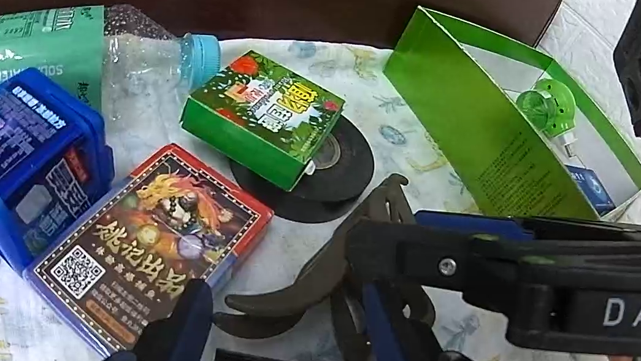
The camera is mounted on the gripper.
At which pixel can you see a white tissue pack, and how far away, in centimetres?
There isn't a white tissue pack in this view.

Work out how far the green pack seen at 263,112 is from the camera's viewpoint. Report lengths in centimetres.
The green pack seen at 263,112 appears at a camera distance of 16.0 centimeters.

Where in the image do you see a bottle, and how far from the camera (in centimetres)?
67,62, 12.8 centimeters

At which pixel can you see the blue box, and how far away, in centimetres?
24,155, 9.2 centimeters

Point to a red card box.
153,240

